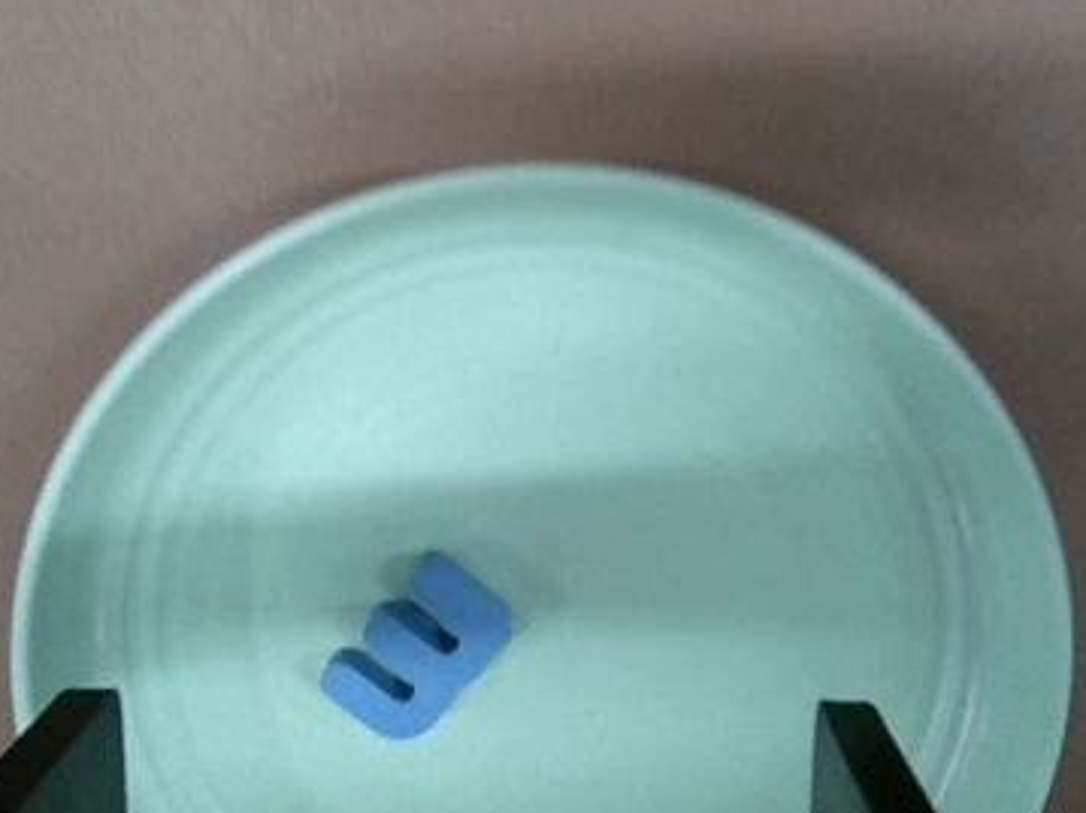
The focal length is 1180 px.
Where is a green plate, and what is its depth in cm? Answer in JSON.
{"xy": [176, 454], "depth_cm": 22.5}
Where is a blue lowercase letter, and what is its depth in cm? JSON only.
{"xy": [421, 648], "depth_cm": 23.5}
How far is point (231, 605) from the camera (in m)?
0.238
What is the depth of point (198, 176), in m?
0.228
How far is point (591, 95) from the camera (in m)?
0.226
